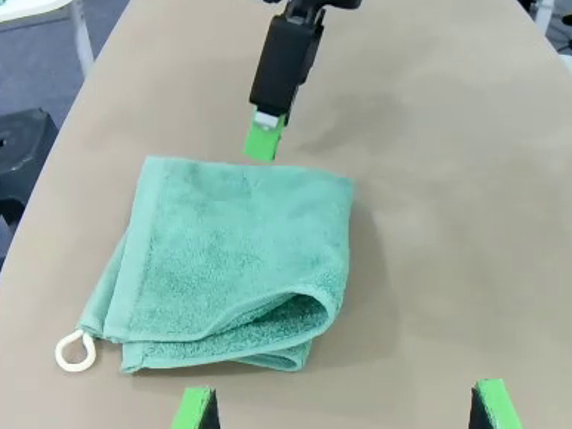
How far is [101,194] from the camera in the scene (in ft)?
1.529

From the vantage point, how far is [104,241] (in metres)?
0.427

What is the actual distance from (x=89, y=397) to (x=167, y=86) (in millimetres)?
365

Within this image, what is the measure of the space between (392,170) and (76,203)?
0.286 m

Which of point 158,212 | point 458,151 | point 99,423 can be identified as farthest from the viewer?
point 458,151

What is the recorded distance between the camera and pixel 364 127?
517mm

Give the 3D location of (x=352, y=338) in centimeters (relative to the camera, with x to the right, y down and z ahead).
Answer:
(4.5, 8.4, 35.7)

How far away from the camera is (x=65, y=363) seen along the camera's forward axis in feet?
1.139

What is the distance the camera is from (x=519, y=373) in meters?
0.331

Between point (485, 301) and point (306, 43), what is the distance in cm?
22.3

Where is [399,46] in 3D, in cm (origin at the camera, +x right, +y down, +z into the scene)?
(13.7, -21.0, 63.4)

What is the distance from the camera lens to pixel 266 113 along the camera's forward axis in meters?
0.364

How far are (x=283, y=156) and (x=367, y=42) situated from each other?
0.243 metres

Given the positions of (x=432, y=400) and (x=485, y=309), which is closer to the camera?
(x=432, y=400)

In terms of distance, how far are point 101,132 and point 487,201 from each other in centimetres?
38.3

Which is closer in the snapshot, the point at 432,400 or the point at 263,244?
the point at 432,400

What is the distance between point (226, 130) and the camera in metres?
0.521

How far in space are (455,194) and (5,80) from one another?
2553mm

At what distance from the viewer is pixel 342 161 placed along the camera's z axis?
1.587 ft

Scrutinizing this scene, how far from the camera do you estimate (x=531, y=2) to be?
236.9cm

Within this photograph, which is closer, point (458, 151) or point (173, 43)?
point (458, 151)

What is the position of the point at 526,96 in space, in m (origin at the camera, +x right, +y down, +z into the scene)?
(0.272, -0.139, 0.562)

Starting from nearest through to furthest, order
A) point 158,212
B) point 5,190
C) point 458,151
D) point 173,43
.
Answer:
point 158,212
point 458,151
point 173,43
point 5,190
